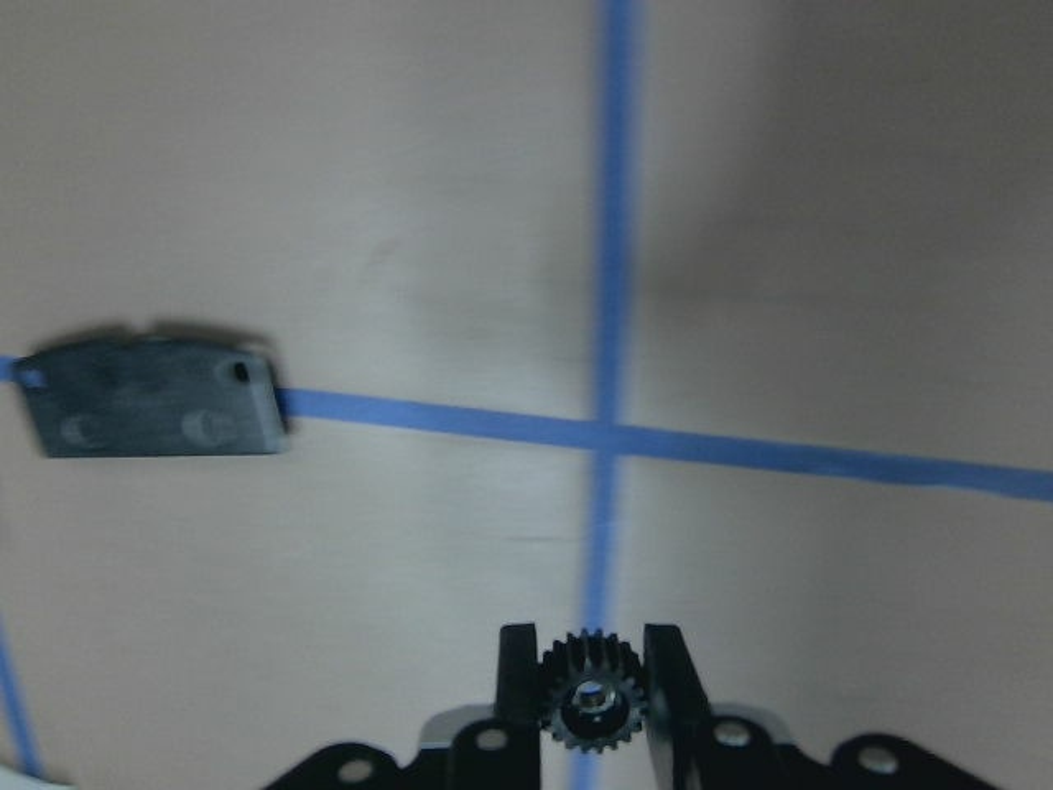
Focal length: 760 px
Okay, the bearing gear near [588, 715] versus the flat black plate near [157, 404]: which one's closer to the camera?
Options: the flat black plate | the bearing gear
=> the bearing gear
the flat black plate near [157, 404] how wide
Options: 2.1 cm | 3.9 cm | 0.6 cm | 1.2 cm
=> 3.9 cm
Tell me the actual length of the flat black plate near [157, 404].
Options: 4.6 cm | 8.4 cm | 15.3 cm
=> 8.4 cm
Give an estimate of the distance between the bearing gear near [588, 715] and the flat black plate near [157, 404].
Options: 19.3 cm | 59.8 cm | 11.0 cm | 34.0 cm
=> 19.3 cm
